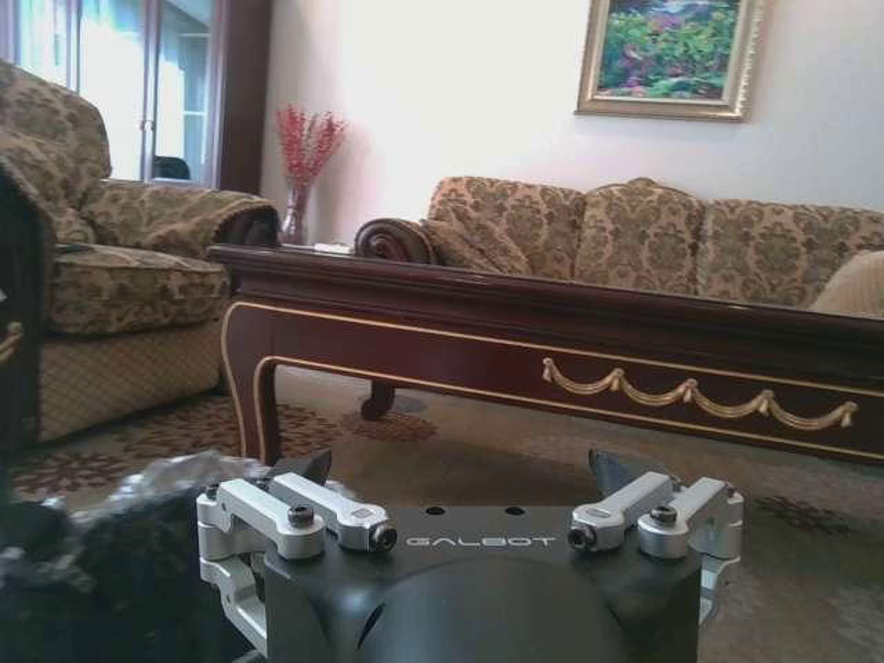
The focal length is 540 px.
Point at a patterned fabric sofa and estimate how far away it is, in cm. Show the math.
Location: (649, 242)
Edge pixels: (430, 209), (850, 258)
Apparent span = √((850 - 430)² + (258 - 209)²) = 423 px
Actual span ≈ 183.9 cm
Distance = focal length · actual span / apparent span = 540 · 183.9 / 423 = 234.8 cm
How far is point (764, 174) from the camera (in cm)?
259.6
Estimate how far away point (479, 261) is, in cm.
213.8
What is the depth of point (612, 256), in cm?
248.6
